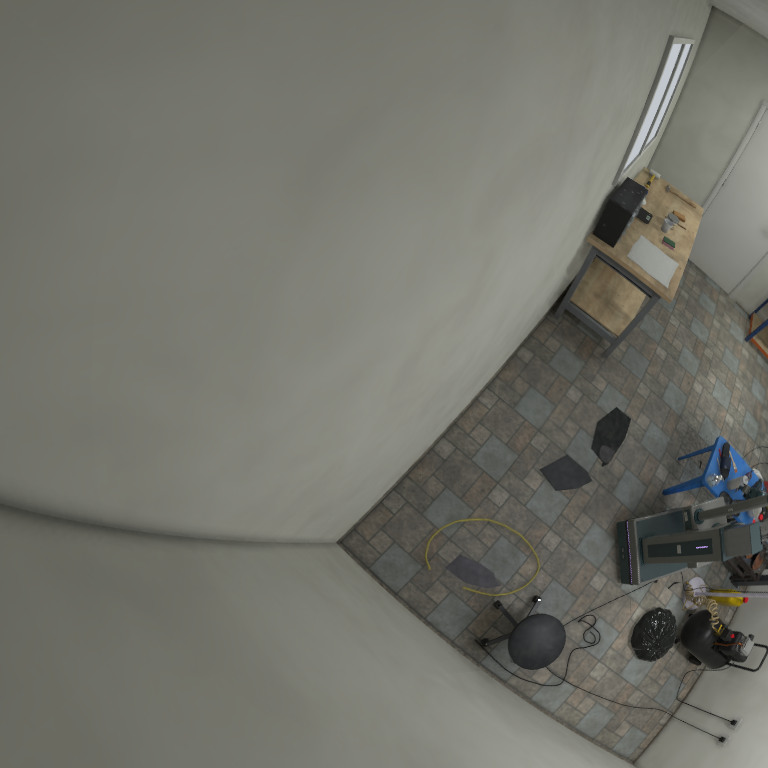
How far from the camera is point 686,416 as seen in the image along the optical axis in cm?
231.5

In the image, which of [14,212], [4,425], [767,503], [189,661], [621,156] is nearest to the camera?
[14,212]

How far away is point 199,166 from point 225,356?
21.9 centimetres

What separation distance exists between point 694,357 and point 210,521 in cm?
368.1

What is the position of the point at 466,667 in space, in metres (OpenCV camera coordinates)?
(0.426, 1.463, 1.502)

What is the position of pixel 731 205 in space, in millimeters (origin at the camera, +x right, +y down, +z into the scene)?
(3361, -1727, 2174)

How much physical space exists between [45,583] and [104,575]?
0.100m

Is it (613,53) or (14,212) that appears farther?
(613,53)

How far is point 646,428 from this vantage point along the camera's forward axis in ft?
7.568

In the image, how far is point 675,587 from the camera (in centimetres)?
180.2

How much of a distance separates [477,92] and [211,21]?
0.371 m

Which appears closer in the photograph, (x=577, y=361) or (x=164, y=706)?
(x=164, y=706)

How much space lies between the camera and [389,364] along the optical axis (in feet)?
2.662

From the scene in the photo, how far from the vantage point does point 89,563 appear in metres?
0.294

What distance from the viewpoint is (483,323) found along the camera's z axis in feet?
4.102

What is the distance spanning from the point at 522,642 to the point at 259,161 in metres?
2.090

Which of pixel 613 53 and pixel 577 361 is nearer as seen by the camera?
pixel 613 53

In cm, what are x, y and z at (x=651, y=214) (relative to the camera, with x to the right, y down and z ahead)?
(191.6, -121.4, 199.3)

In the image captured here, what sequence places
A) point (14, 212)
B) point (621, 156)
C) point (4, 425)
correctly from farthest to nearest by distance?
point (621, 156) → point (4, 425) → point (14, 212)

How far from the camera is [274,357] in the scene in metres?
0.470

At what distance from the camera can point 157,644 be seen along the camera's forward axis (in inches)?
11.23

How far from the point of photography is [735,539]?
1.020 metres

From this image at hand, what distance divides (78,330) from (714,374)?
3.931 metres
